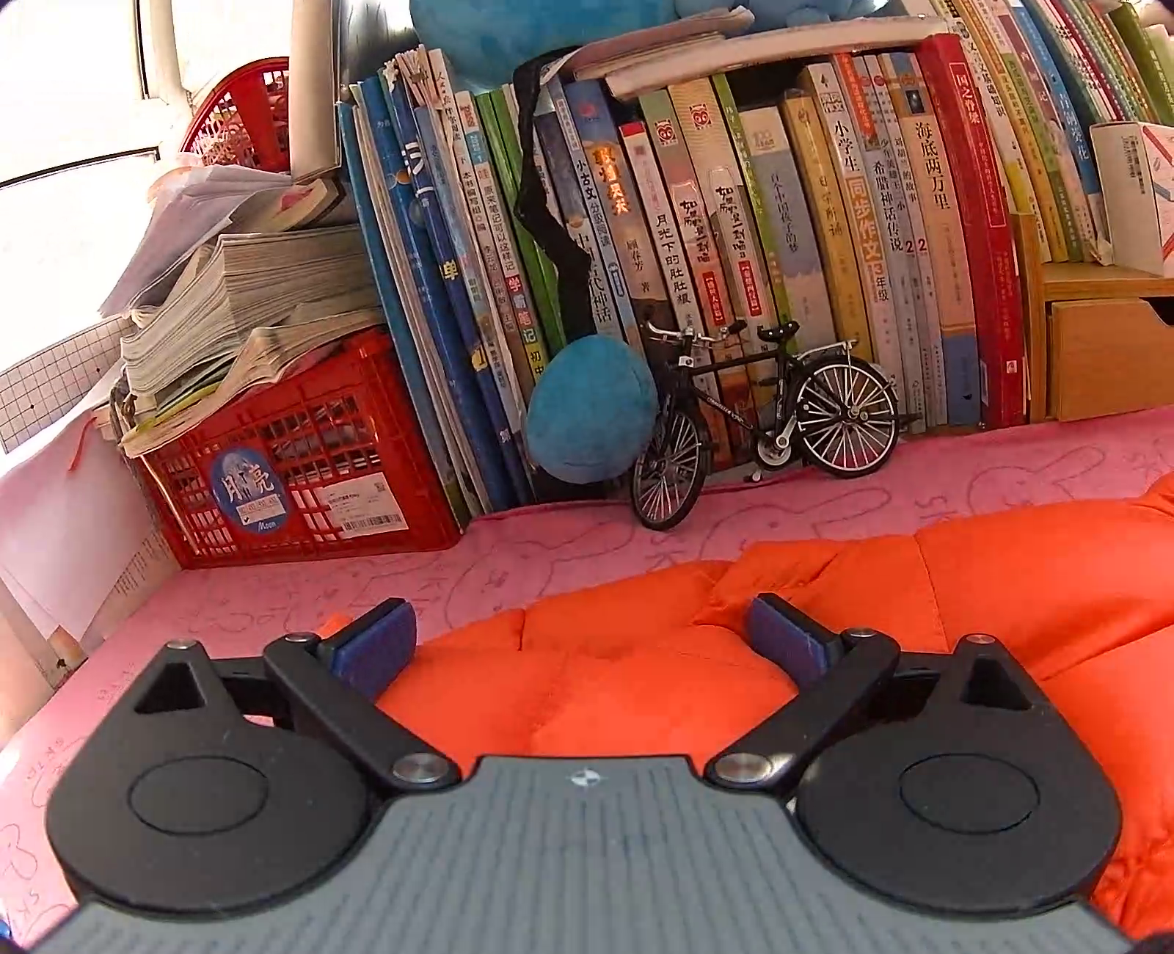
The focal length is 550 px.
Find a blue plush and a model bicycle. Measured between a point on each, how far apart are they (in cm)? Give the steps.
Blue plush: pixel (593, 405), depth ~ 26.3 cm
Model bicycle: pixel (833, 405), depth ~ 27.2 cm
Difference across the image ~ 13.0 cm
Depth difference = 27.2 - 26.3 = 0.9 cm
Total distance = sqrt(difference across the image**2 + depth difference**2) = sqrt(13.0**2 + 0.9**2) = 13.0 cm
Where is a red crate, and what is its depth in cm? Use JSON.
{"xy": [307, 445], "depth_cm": 33.3}
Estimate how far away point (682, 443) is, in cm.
27.4
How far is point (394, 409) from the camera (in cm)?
30.3
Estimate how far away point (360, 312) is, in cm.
28.3
